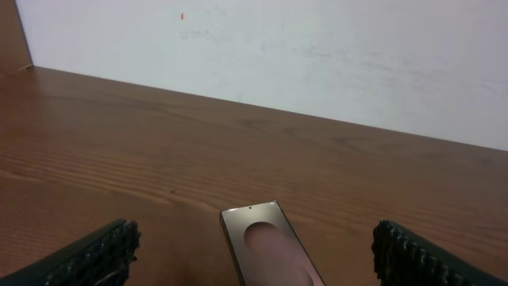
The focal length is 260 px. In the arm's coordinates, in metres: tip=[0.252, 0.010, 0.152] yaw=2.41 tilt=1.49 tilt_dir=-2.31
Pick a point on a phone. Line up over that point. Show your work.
Phone: at (271, 257)
Where the gripper would land: below the image
Error right in the image ≈ 0.044 m
Error up in the image ≈ 0.108 m
Image right, in the arm's axes = (cos(yaw), sin(yaw)) = (cos(2.41), sin(2.41)) = (-0.744, 0.668)
Image up, in the arm's axes = (-sin(yaw), cos(yaw)) = (-0.668, -0.744)
Move = error right × image right + error up × image up = 0.044 × (-0.744, 0.668) + 0.108 × (-0.668, -0.744) = (-0.105, -0.051) m
Target = tip + move = (0.252, 0.010) + (-0.105, -0.051) = (0.147, -0.041) m
Distance to move = √((-0.105)² + (-0.051)²) = 0.117 m
Lined up before the move (within 0.02 m)? 0.117 ≥ 0.02, so no
